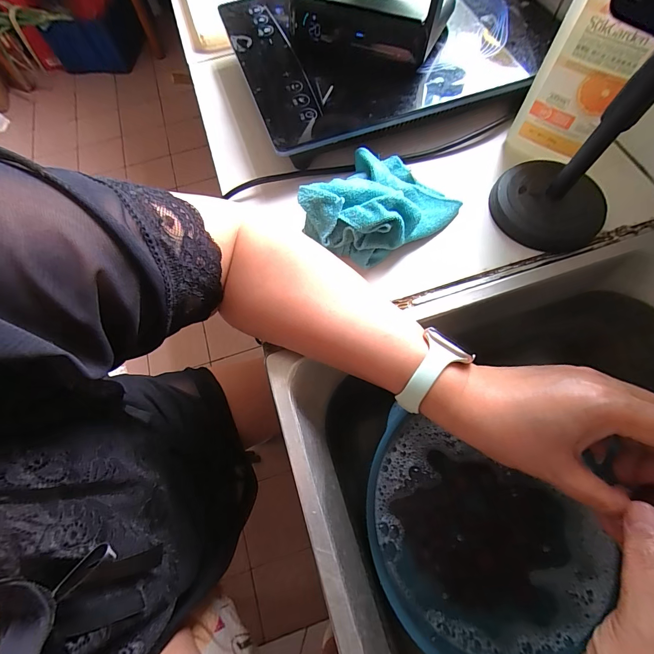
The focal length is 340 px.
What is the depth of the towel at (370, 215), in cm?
33.6
